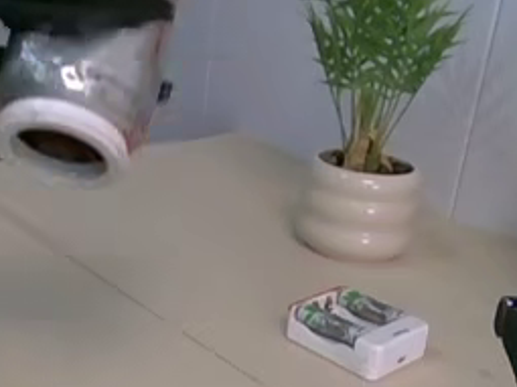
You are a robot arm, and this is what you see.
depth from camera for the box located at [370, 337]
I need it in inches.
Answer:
About 19.3 inches.
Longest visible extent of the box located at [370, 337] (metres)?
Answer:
It's about 0.082 metres long.
